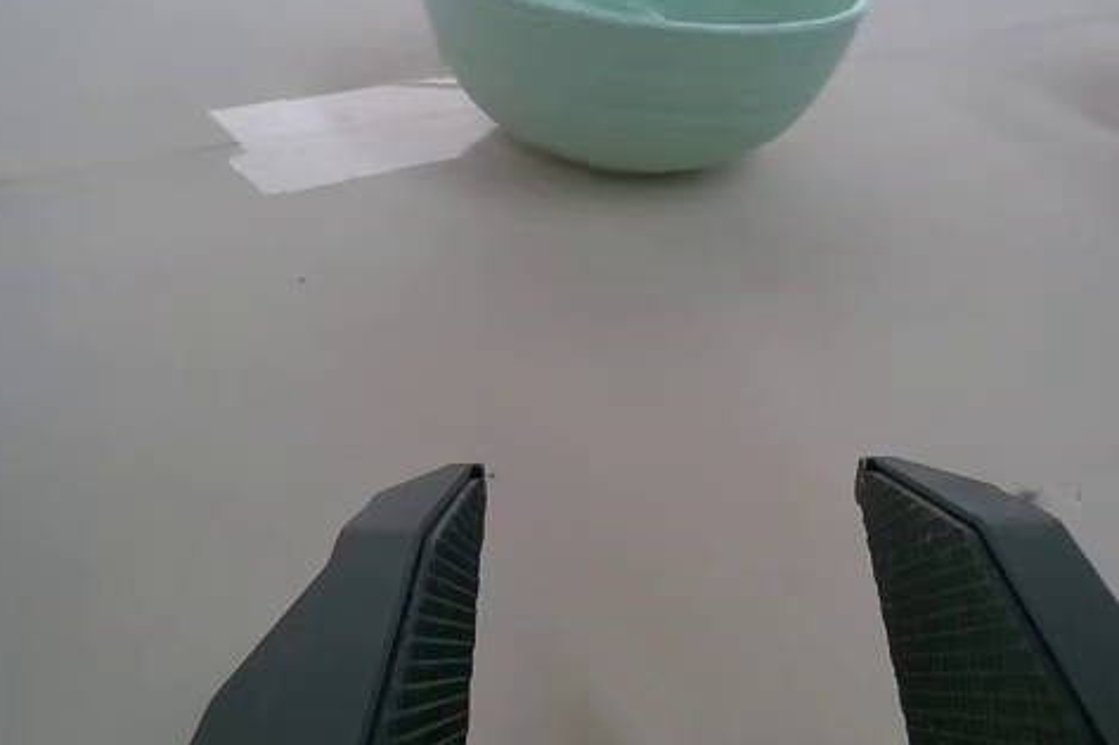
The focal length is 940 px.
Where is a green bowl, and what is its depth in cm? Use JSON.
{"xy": [713, 29], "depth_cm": 22.4}
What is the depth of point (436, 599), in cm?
7.5
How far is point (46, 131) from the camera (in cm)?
27.4
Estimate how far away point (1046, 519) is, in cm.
7.8
